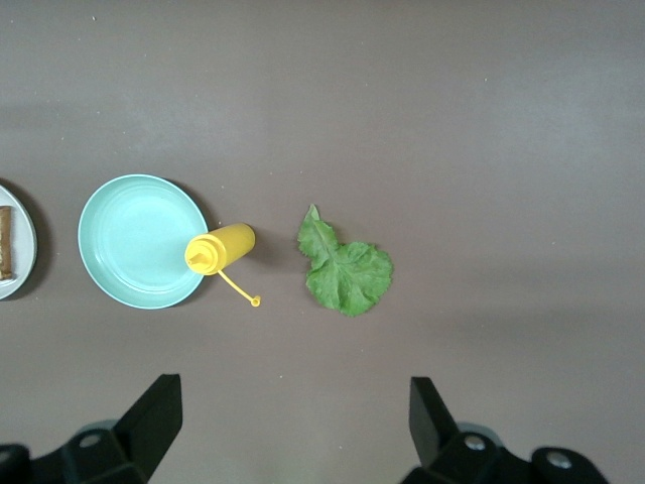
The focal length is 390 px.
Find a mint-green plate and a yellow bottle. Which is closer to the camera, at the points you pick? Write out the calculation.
Mint-green plate: pixel (130, 242), depth ≈ 58.4 cm
Yellow bottle: pixel (221, 248), depth ≈ 43.9 cm
Compare the depths: 43.9 < 58.4
Closer to the camera: yellow bottle
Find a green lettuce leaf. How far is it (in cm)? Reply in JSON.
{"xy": [343, 266], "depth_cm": 56.2}
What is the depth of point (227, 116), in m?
0.549
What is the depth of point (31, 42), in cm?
55.2
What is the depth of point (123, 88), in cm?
55.3
